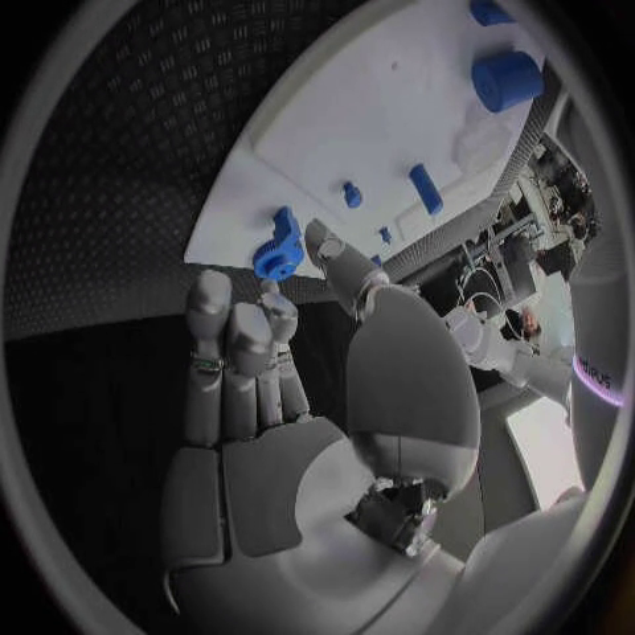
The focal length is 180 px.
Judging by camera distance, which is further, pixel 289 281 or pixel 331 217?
pixel 289 281

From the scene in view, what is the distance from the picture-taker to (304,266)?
26.0 cm

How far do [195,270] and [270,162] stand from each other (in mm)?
130

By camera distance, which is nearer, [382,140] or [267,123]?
[267,123]

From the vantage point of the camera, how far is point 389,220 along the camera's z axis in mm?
224

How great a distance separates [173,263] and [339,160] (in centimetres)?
15.8

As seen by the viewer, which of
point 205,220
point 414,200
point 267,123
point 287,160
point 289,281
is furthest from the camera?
point 289,281

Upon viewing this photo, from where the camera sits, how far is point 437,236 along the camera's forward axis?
1.239 ft

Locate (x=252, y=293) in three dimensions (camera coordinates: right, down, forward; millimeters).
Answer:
(-94, -30, 266)

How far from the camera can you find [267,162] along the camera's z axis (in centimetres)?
8.2

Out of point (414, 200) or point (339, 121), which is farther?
point (414, 200)

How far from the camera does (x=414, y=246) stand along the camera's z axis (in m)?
0.393

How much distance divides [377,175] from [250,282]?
0.188 meters

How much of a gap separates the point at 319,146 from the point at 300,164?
0.56 inches

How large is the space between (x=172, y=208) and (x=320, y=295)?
398 millimetres

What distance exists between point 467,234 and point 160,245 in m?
0.801

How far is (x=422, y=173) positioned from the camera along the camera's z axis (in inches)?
4.56

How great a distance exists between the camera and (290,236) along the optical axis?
12.9cm

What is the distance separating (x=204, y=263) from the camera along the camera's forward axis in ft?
0.510

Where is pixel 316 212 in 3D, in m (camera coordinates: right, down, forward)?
(0.004, -0.080, 0.159)

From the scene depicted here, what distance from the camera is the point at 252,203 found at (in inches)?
4.63

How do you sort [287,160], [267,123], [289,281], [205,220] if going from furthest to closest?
[289,281] > [205,220] > [287,160] > [267,123]

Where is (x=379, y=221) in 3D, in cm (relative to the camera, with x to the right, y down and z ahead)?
(8.9, -10.2, 21.6)
